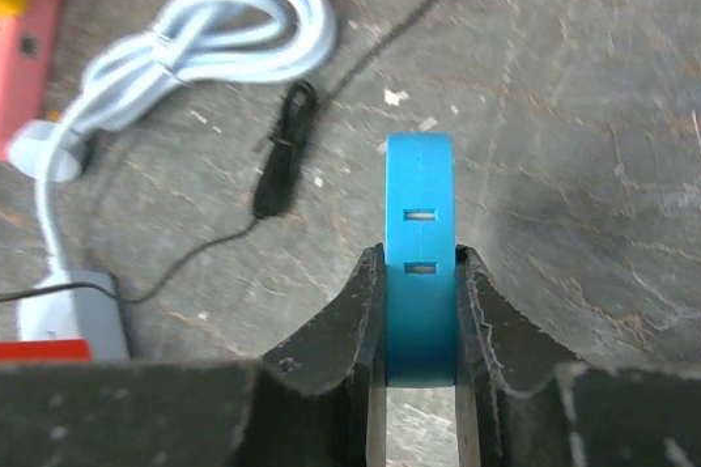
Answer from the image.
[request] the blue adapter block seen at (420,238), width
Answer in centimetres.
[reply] 1.5 centimetres.
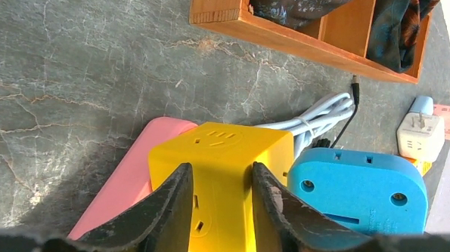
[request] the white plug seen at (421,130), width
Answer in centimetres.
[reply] 7.5 centimetres.
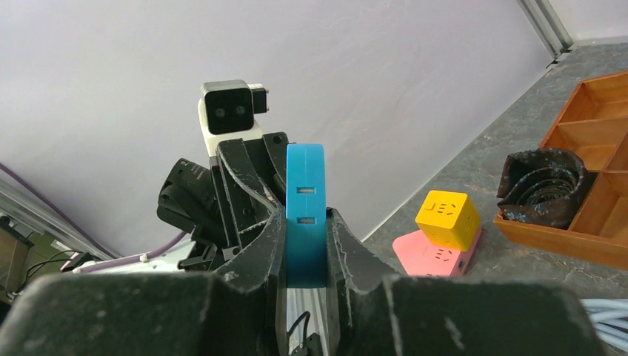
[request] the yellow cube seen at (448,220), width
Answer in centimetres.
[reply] 7.9 centimetres.
